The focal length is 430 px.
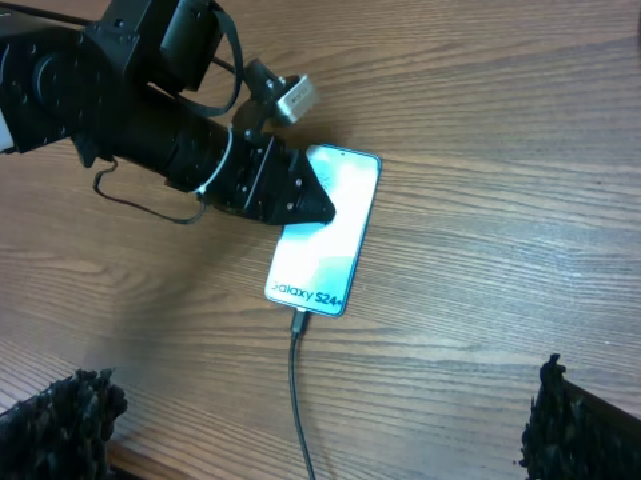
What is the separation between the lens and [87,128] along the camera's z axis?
0.827 ft

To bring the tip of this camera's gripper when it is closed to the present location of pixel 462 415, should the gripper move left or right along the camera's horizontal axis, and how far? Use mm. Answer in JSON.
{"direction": "right", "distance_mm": 115}

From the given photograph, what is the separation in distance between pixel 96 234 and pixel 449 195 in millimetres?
432

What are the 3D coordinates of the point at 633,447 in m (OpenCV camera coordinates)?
(0.048, 0.032, 0.065)

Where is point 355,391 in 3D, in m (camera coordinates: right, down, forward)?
(0.032, 0.135, 0.386)

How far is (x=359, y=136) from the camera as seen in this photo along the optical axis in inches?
17.28

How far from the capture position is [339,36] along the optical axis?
0.476 m

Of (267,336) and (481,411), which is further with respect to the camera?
(267,336)

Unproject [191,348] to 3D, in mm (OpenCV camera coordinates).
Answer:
(-137, 115, 460)

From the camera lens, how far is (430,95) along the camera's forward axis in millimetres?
420

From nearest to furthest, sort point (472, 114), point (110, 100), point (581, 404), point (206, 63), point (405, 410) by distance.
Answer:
point (581, 404)
point (110, 100)
point (206, 63)
point (405, 410)
point (472, 114)

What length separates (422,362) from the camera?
37.0 cm

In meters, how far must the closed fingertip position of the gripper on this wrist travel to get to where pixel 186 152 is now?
0.256

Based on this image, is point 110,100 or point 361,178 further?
point 361,178

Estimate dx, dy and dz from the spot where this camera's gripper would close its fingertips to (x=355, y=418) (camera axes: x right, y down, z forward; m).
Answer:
(0.030, 0.123, 0.286)

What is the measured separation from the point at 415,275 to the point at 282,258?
13.1 cm

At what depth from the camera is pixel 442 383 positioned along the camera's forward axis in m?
0.360

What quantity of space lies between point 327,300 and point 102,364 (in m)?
0.291

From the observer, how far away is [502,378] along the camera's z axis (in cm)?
34.4

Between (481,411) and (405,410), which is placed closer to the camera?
(481,411)

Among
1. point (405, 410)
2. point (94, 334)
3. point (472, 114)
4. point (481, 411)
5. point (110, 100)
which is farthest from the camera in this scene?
point (94, 334)

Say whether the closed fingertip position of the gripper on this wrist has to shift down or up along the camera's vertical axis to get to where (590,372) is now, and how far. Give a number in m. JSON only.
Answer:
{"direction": "down", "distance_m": 0.066}

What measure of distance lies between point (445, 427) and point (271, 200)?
0.765 feet

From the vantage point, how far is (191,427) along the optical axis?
0.440m

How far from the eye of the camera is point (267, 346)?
0.428m

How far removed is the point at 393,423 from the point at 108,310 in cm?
35.4

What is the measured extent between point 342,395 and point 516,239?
204 mm
